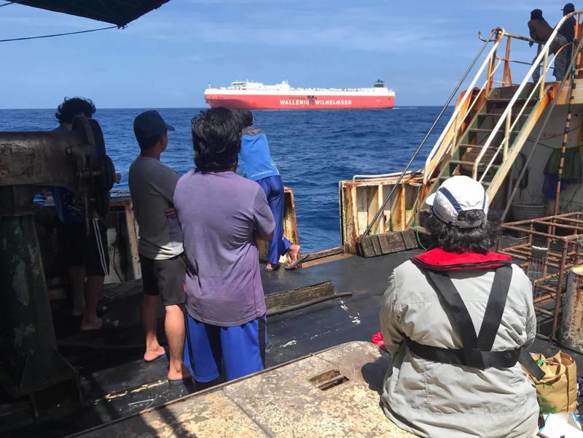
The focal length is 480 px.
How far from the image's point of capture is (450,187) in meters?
2.12

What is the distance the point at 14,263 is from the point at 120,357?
1.42 metres

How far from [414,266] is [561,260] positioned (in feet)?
9.88

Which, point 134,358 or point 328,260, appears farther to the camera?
point 328,260

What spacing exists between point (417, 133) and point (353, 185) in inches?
1738

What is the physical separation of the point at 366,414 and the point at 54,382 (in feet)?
6.88

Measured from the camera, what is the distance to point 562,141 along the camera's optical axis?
29.8ft

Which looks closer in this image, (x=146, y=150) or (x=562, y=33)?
(x=146, y=150)

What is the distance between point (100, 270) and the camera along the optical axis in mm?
4219

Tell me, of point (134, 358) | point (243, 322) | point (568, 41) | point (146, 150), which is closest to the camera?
point (243, 322)

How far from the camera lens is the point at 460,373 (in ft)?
6.86

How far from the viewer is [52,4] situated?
16.2 feet

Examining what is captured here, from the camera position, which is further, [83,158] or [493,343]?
[83,158]

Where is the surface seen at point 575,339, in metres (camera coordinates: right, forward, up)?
(2.60, 4.42, -1.10)

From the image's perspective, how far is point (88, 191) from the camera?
10.4ft

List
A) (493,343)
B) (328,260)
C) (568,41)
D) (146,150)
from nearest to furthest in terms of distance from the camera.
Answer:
1. (493,343)
2. (146,150)
3. (328,260)
4. (568,41)

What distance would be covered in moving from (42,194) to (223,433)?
238 inches

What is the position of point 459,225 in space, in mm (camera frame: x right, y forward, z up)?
(718, 2062, -26)

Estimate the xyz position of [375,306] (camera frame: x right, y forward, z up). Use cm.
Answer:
(96, 551, -100)

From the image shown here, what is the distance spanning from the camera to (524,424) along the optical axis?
84.1 inches

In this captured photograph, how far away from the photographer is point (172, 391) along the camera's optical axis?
3586mm

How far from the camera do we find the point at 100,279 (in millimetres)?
4242

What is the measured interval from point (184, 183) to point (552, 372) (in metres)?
2.46
